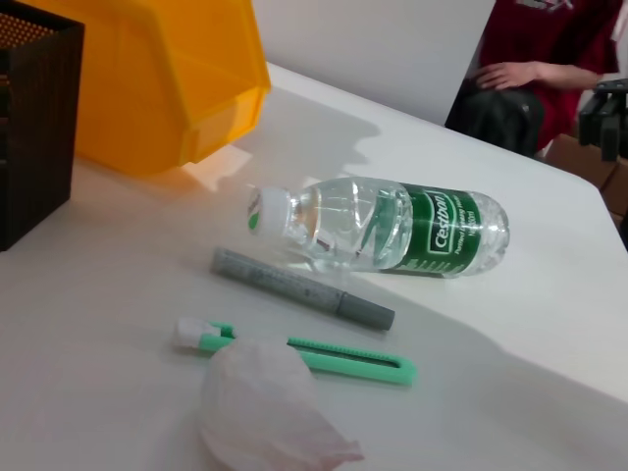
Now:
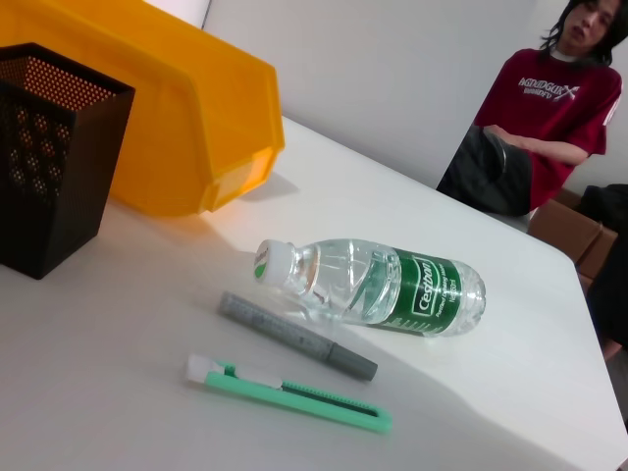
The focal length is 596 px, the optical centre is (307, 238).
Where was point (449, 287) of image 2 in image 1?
[468, 220]
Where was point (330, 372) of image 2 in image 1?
[342, 324]
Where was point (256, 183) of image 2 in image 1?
[244, 130]
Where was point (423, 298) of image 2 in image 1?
[439, 235]
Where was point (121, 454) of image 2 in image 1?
[104, 437]
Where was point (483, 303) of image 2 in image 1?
[506, 235]
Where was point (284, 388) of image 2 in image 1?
[290, 345]
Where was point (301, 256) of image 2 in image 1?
[298, 201]
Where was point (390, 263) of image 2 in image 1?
[398, 200]
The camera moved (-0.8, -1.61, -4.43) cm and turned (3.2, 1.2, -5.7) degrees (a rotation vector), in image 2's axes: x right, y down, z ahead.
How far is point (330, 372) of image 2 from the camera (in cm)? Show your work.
Same point in image 1: (342, 324)
Lens distortion: small
Without the rotation = (342, 324) rotated by (-3.2, -1.2, 5.7) degrees = (319, 361)
Parallax in x = 319 - 330 = -11 px
Pixels from centre = 319 - 307 = 12 px
Depth = (focal length * move right - pixels from centre * move ahead) / parallax = (596 * (-0.8) - 12 * (-4.43)) / (-11) = (-476.8 - (-53.16)) / (-11) = -423.64 / (-11) = 38.5 cm
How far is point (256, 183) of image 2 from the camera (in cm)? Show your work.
Same point in image 1: (244, 130)
Lens distortion: small
Without the rotation = (244, 130) rotated by (-3.2, -1.2, 5.7) degrees = (241, 158)
Parallax in y = 158 - 183 = -25 px
Pixels from centre = 158 - 238 = -80 px
Depth = (focal length * move down - pixels from centre * move ahead) / parallax = (596 * (-1.61) - (-80) * (-4.43)) / (-25) = (-959.56 - 354.4) / (-25) = -1313.96 / (-25) = 52.6 cm
